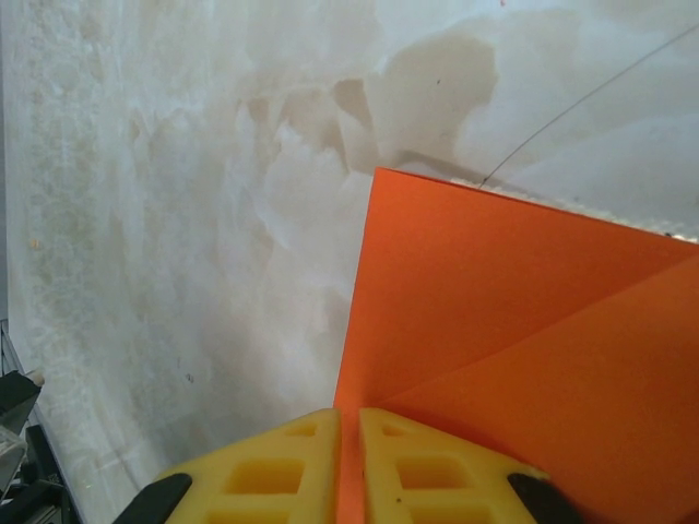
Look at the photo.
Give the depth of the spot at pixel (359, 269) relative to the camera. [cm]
around 9.2cm
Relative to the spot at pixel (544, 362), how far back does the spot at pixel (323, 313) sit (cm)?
around 4.2cm
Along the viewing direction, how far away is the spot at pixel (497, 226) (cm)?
around 7.0cm
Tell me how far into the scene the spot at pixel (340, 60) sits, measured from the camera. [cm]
around 9.8cm
